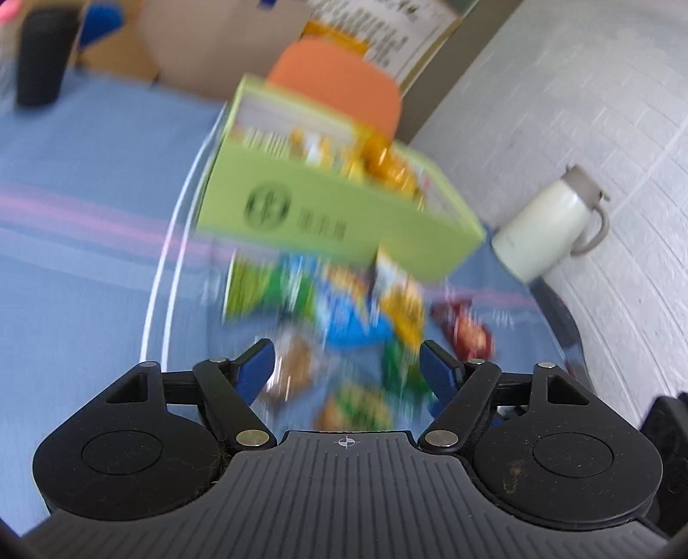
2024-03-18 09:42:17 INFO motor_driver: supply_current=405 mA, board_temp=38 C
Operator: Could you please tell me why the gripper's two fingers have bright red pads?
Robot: The pads are actually dark blue, not red.
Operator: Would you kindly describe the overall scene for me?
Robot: A black gripper reaches over a table with a blue covering, where several colourful packets lie in front of an open green box holding more items. Behind the box are an orange rounded shape that may be a chair back and some cardboard. A pale brick wall and a cream-coloured jug are on the right, and the view is tilted and somewhat blurry.
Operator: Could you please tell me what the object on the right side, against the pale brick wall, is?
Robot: It looks like a cream-coloured jug or thermal pitcher with a grey-brown lid and handle.
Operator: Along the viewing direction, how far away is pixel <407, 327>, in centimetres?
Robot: 26.8 centimetres
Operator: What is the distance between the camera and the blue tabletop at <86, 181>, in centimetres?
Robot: 19.9 centimetres
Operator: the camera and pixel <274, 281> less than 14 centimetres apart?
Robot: No
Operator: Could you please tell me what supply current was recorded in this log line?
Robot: It was 405 mA.
